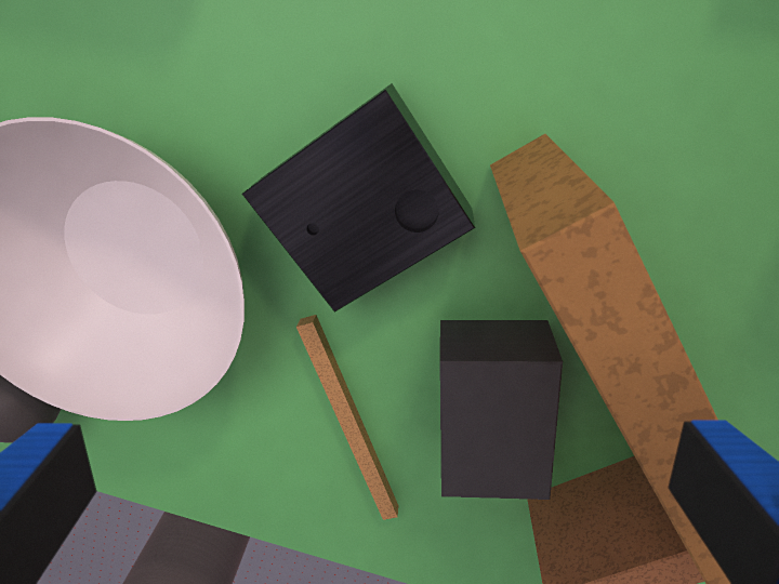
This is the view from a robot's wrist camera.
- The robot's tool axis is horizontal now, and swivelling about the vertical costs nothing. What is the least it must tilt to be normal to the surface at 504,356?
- 1°
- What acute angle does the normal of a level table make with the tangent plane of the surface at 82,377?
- 35°
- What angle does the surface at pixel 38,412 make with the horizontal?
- 64°
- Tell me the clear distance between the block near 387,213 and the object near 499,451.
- 3.8 centimeters
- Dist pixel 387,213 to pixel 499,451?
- 11.4 centimeters
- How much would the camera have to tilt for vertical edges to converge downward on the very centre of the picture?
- 25°
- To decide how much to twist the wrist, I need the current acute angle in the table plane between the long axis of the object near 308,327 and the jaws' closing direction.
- 71°
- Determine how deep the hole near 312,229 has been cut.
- 0.3 centimeters
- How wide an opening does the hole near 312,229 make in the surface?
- 0.5 centimeters
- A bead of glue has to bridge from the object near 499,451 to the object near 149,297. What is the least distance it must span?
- 8.0 centimeters
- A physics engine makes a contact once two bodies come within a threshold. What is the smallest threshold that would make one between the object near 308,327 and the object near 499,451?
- 3.5 centimeters
